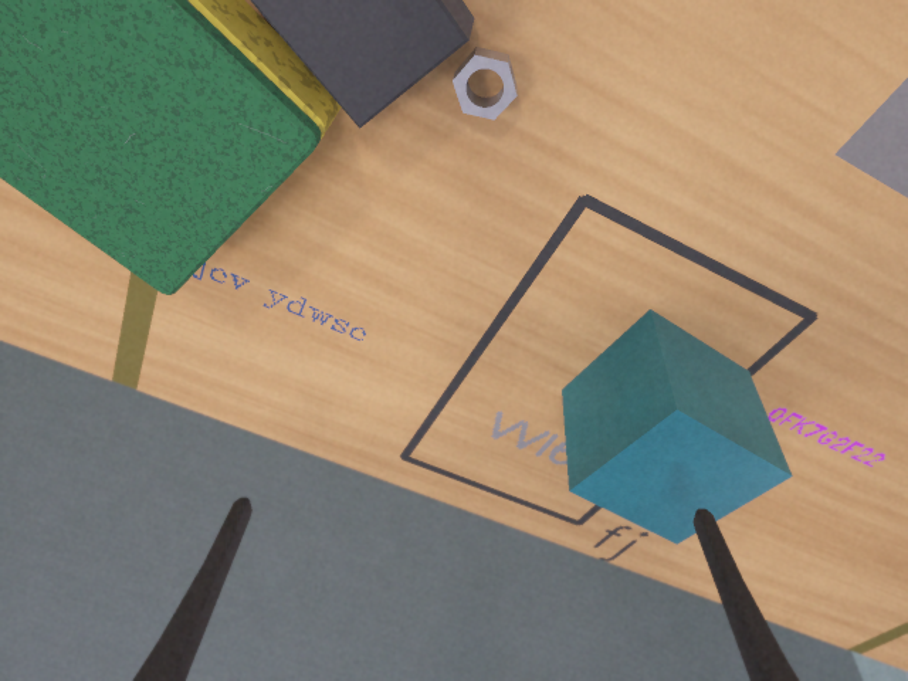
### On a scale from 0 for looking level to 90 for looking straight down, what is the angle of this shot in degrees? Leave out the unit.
50

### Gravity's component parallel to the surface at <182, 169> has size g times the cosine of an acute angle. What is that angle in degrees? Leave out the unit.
90

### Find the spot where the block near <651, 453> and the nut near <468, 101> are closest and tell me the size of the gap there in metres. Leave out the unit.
0.073

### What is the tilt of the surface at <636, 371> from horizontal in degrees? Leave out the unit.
90

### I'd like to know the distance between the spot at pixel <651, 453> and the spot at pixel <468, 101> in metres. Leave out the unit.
0.098

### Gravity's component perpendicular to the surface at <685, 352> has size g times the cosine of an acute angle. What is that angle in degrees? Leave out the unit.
90

